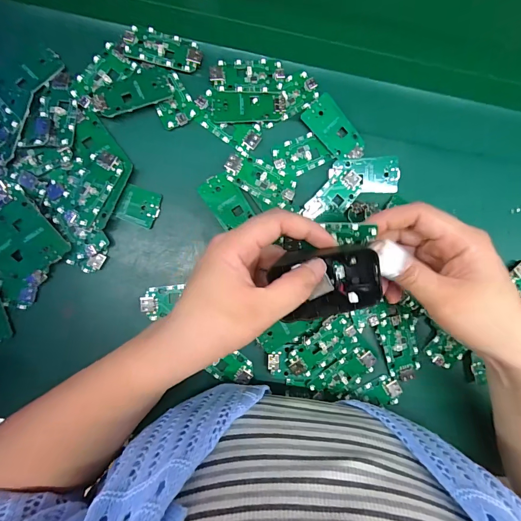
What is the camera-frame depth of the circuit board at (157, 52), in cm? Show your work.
Opposite edges: (122, 38), (202, 59)
Actual span across the view ≈ 7.1 cm
Apparent span = √((202 - 122)² + (59 - 38)²) = 83 px
Focal length ≈ 340 px
Distance from the camera = focal length × actual span / apparent span = 340 × 7.1 / 83 = 29.1 cm
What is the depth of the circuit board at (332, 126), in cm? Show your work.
Opposite edges: (312, 103), (360, 157)
Actual span across the view ≈ 6.5 cm
Apparent span = √((360 - 312)² + (157 - 103)²) = 72 px
Distance from the camera = focal length × actual span / apparent span = 340 × 6.5 / 72 = 30.7 cm
